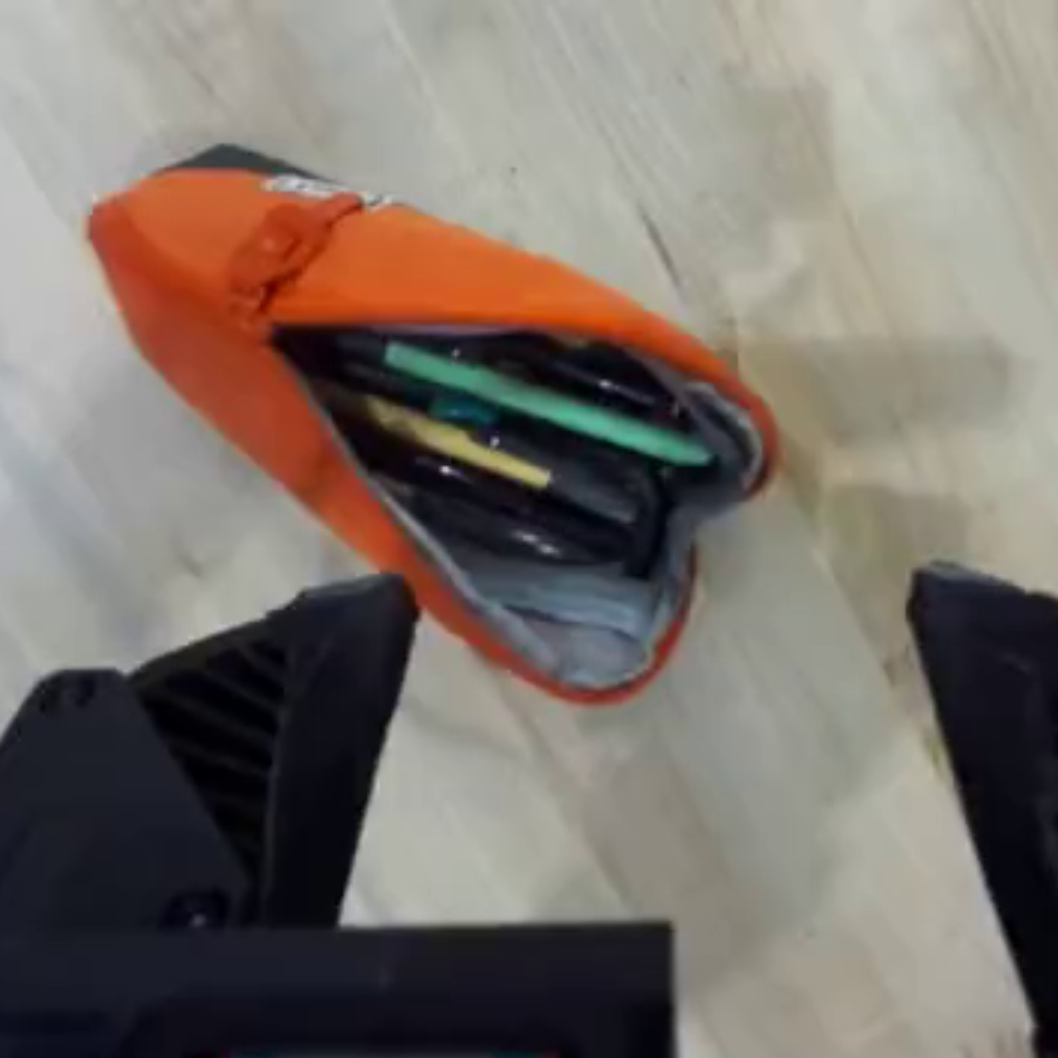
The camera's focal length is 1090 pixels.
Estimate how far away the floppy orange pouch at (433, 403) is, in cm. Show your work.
Real size ≈ 21.9 cm
Endpoints: (99, 203), (694, 560)
Apparent size = √((694 - 99)² + (560 - 203)²) = 694 px
Depth = focal length × real size / apparent size = 1090 × 21.9 / 694 = 34.4 cm
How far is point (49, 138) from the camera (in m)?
0.379
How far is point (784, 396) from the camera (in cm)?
41.0
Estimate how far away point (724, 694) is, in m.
0.429
